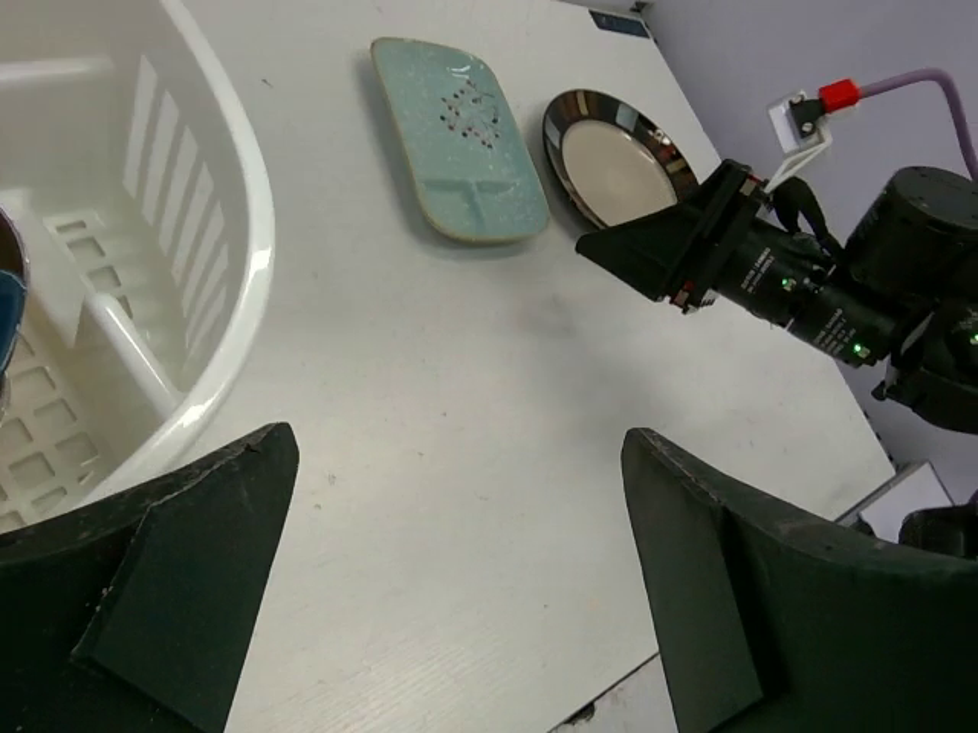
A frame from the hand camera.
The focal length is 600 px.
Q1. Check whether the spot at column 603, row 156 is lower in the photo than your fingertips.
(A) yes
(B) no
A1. (B) no

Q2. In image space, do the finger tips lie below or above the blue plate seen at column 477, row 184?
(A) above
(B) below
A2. (B) below

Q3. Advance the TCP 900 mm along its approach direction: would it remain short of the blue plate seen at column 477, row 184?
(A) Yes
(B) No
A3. (B) No

